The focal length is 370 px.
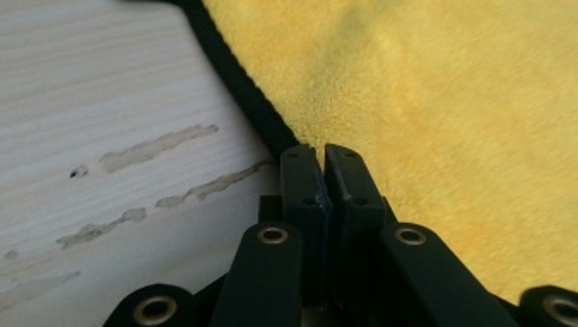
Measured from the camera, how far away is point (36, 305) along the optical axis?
0.114 m

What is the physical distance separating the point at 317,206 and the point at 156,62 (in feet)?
0.386

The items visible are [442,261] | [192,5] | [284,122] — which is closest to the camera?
[442,261]

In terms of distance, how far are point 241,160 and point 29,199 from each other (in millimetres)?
75

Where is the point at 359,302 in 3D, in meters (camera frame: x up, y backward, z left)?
(-0.031, -0.084, -0.016)

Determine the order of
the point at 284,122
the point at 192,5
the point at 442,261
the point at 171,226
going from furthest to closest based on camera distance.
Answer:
the point at 192,5 → the point at 284,122 → the point at 171,226 → the point at 442,261

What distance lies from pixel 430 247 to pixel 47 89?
0.155 meters

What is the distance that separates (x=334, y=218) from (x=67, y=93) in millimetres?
126

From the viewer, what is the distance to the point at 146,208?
133 mm

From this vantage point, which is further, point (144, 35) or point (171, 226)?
point (144, 35)

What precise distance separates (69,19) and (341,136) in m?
0.135

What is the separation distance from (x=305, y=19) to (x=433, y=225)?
117 millimetres

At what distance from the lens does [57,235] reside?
4.89 inches

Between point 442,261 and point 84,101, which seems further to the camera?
point 84,101

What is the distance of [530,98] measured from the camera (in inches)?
7.24

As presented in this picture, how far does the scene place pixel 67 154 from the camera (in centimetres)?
13.7

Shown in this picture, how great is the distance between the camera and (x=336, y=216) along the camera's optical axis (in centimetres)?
8.5

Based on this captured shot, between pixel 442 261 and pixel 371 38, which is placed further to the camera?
pixel 371 38

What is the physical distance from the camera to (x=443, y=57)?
19.0cm

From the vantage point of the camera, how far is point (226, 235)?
132 millimetres

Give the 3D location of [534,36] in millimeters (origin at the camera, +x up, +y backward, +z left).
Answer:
(72, -207, -139)

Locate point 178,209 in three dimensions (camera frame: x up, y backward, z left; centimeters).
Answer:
(-1.7, -13.4, 4.0)

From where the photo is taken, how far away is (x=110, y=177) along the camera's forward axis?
0.446ft
